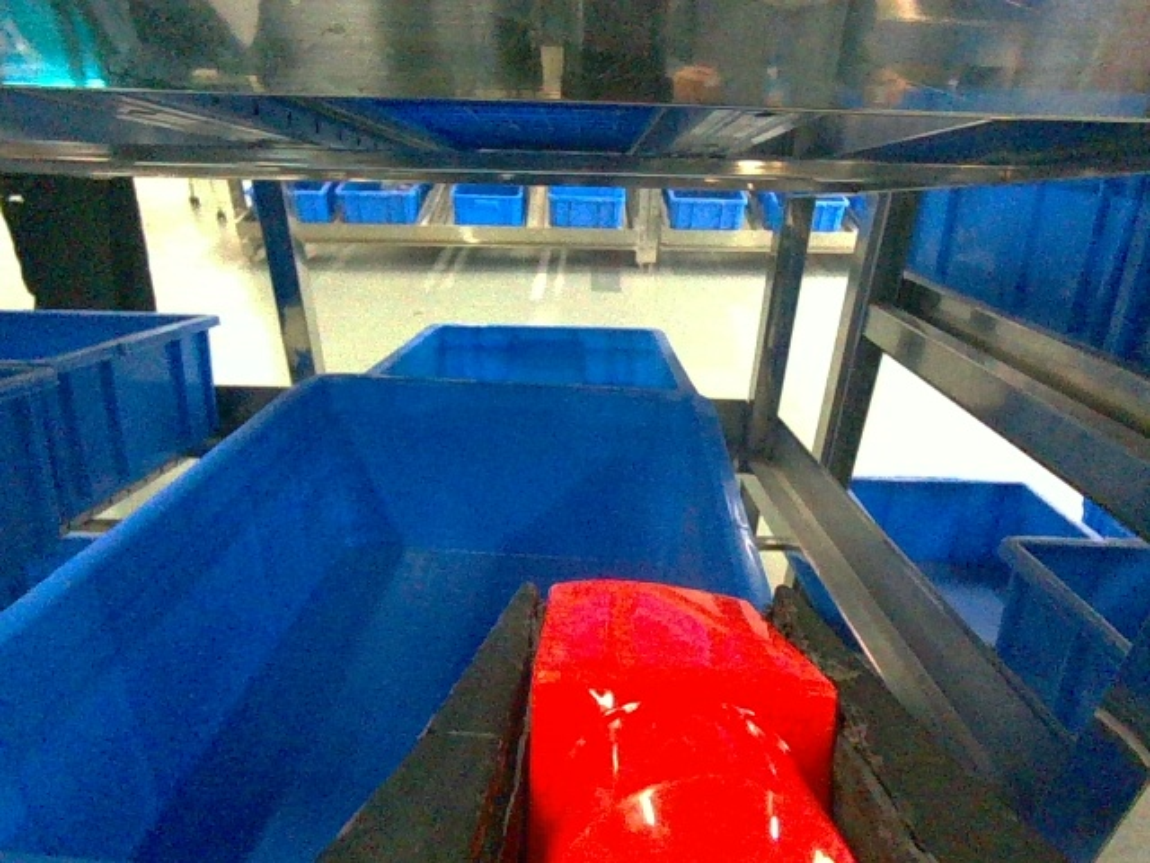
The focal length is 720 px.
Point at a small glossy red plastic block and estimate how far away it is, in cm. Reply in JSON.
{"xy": [660, 684], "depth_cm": 7.4}
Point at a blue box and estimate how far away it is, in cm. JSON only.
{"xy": [389, 520], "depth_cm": 63.9}
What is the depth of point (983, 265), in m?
0.757
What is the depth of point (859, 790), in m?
0.072
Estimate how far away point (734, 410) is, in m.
0.979
